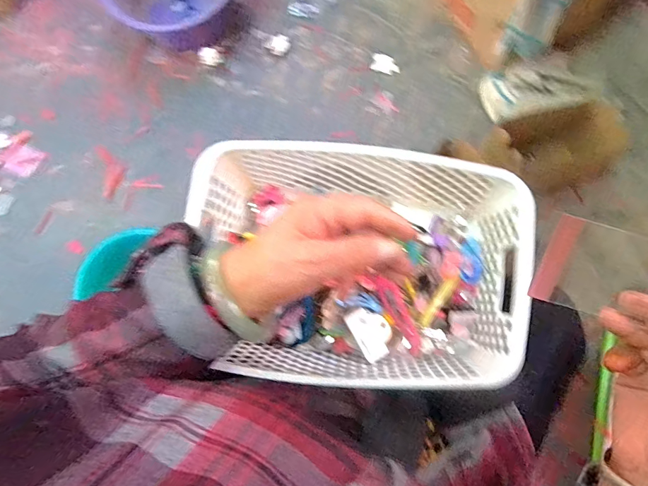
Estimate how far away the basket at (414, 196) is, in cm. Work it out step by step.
Opposite edges: (184, 221), (536, 221)
True span: about 33.3 cm
Apparent span = 536 - 184 = 352 px
Focal length: about 400 px
Depth = focal length * true span / apparent span = 400 * 33.3 / 352 = 37.8 cm
